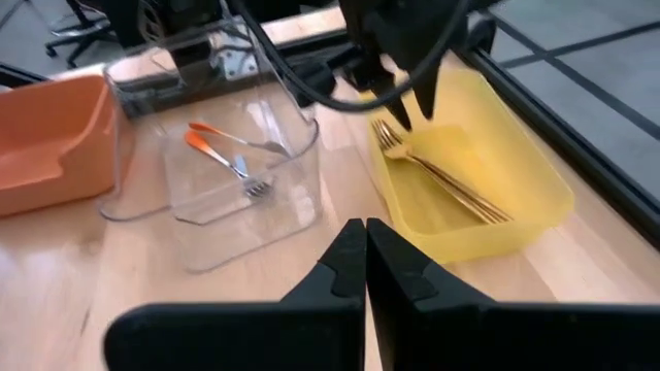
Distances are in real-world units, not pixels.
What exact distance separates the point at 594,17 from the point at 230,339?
2.786 metres

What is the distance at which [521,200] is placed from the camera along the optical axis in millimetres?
298

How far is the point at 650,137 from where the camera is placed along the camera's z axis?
1.381 metres

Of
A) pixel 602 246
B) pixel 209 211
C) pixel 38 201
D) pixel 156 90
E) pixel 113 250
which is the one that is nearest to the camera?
pixel 209 211

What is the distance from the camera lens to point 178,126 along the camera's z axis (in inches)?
17.63

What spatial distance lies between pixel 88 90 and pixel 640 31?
103.61 inches

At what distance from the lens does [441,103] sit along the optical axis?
0.371m

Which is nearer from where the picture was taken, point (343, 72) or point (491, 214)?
point (343, 72)

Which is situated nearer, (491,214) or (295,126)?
(491,214)

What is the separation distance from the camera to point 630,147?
1.361 m

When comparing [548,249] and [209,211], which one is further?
[548,249]

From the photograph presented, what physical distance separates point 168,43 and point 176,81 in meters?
0.057

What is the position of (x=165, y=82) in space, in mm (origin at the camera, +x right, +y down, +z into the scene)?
(-221, -137, 453)

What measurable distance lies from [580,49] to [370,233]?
2.341 m

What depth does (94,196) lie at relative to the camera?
38.3 cm

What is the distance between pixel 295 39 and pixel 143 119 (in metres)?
0.255

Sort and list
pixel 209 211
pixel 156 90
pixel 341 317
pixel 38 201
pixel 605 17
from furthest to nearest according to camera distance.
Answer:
pixel 605 17 > pixel 156 90 > pixel 38 201 > pixel 209 211 > pixel 341 317

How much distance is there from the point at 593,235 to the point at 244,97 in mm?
428

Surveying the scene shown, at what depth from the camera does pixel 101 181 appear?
1.210 ft

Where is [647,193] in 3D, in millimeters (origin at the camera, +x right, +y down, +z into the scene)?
(278, 9, 288)

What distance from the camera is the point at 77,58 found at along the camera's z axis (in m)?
2.297

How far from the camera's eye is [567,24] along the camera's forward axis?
2.010 meters

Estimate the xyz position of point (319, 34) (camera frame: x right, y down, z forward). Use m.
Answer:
(-0.013, -0.236, 0.527)
